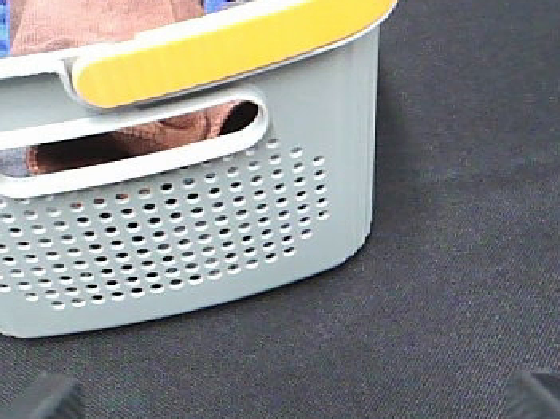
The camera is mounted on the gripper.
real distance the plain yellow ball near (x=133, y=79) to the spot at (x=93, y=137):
Not in view.
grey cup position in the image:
Grey cup not found.
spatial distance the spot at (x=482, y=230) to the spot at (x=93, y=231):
22.4 centimeters.
